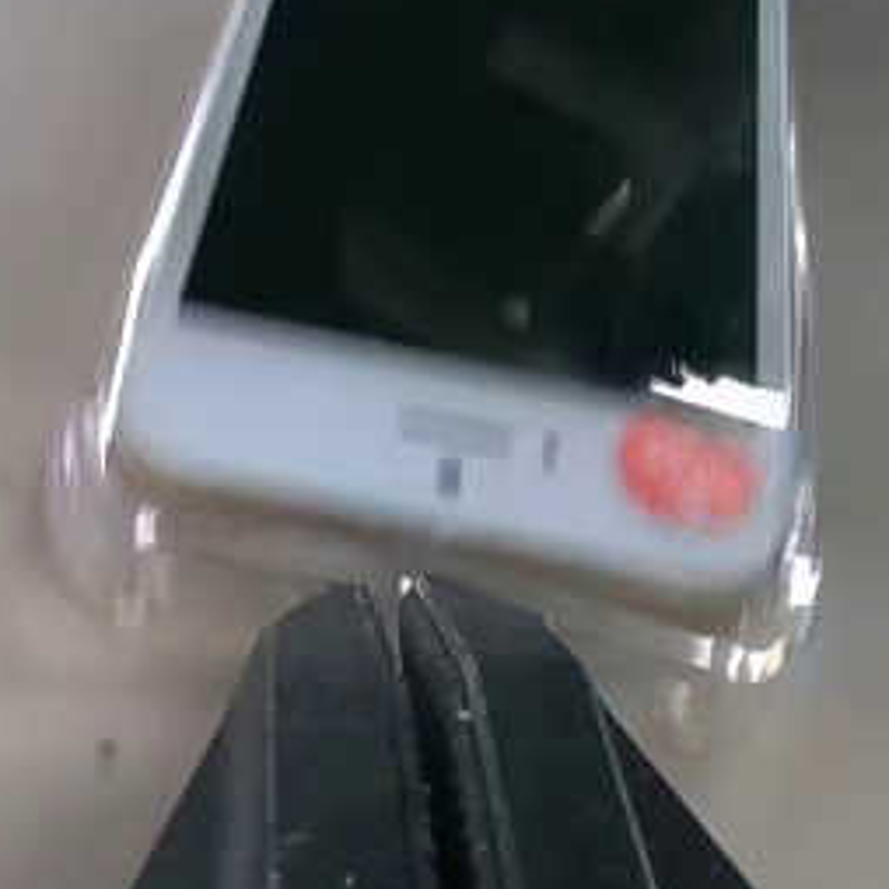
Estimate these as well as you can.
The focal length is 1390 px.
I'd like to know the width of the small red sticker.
1.1 centimeters
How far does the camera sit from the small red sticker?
10.8 centimeters
